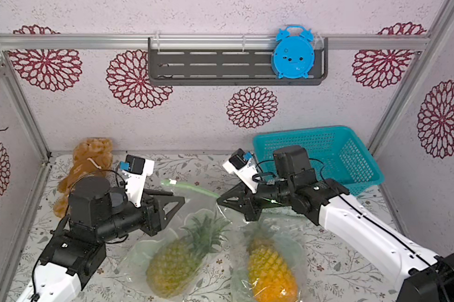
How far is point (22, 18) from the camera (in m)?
0.910
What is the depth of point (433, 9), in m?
0.904
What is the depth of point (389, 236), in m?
0.515
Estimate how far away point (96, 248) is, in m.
0.562
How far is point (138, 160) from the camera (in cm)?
62.9
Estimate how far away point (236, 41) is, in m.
0.936
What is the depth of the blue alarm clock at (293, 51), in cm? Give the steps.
Opposite edges: (272, 51), (314, 51)
Real size: about 10.8 cm
Size in pixels = 314 - 272 = 42 px
Focal length: about 350 px
Depth = focal length * real size / size in pixels = 350 * 10.8 / 42 = 90.0 cm
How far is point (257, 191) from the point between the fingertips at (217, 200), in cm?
11.0
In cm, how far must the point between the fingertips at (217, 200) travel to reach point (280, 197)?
15.3
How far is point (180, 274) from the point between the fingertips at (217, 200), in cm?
19.9
